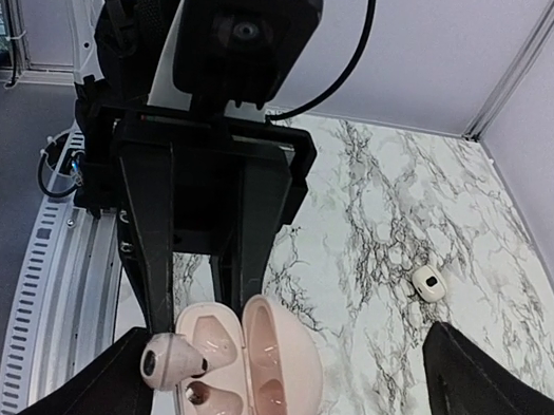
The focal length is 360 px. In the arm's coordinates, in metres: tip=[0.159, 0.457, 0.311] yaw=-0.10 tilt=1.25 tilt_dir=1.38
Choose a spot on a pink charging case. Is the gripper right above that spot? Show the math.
Pink charging case: pixel (263, 376)
Spot straight below the gripper: (292, 350)
Offset right in the picture ≈ -0.007 m
Offset up in the picture ≈ -0.008 m
Picture right, in the arm's axes = (cos(yaw), sin(yaw)) = (cos(-0.10), sin(-0.10)) = (0.995, -0.100)
Picture up, in the arm's axes = (-sin(yaw), cos(yaw)) = (0.100, 0.995)
Move = offset right × picture right + offset up × picture up = -0.007 × (0.995, -0.100) + (-0.008) × (0.100, 0.995) = (-0.008, -0.007) m
New position = tip + move = (0.159, 0.457) + (-0.008, -0.007) = (0.151, 0.450) m
Length of the move = √((-0.008)² + (-0.007)²) = 0.011 m
Lined up (within 0.02 m)? 0.011 < 0.02, so yes
